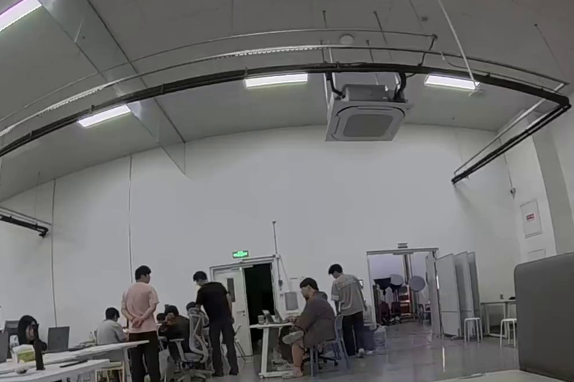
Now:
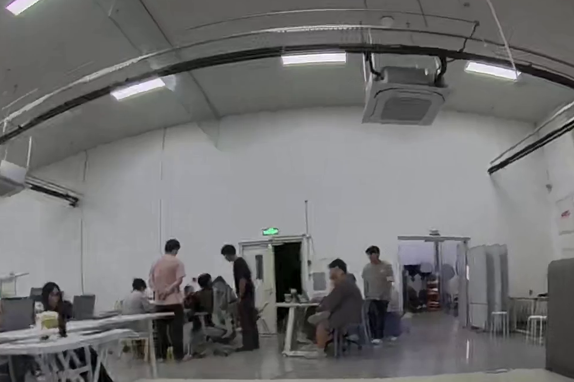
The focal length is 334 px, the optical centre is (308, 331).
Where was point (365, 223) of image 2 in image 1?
[333, 240]
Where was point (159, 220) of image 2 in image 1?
[129, 247]
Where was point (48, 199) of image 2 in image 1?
[18, 230]
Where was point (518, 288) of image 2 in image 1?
[489, 294]
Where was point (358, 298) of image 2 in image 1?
[331, 315]
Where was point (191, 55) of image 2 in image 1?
[156, 81]
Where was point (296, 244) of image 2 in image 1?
[266, 266]
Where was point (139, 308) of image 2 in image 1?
[113, 337]
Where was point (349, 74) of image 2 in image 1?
[311, 94]
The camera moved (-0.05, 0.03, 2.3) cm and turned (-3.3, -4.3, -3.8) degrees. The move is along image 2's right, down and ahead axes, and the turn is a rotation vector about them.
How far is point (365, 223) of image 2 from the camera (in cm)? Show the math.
Same point in image 1: (333, 240)
Lens distortion: small
With the camera's turn undone = (333, 240) rotated by (3.3, 4.3, 3.8) degrees = (366, 221)
Parallax in y = 221 - 223 = -2 px, too small to triangulate
Estimated depth ≈ 705.1 cm
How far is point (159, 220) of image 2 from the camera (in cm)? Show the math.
Same point in image 1: (129, 247)
Lens distortion: too large to triangulate
Estimated depth ≈ 714.6 cm
